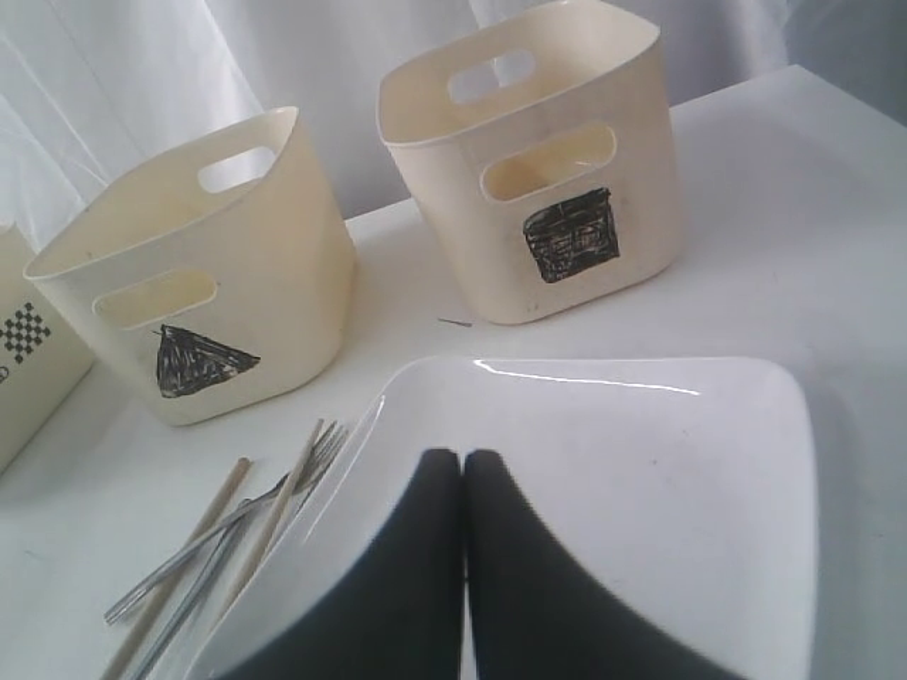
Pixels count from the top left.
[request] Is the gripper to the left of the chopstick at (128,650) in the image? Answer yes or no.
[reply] no
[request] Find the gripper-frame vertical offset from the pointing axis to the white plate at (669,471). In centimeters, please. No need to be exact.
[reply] 11 down
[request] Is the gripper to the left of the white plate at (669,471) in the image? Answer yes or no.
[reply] yes
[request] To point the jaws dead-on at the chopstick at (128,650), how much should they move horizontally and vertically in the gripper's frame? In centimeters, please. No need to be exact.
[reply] 16 left, 21 down
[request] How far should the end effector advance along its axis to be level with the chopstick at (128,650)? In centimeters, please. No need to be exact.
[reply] 18
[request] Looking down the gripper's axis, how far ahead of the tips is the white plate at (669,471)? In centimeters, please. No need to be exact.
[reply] 17
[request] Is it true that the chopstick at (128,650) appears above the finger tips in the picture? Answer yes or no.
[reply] no
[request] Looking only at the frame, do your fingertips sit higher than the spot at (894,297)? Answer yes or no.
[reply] no
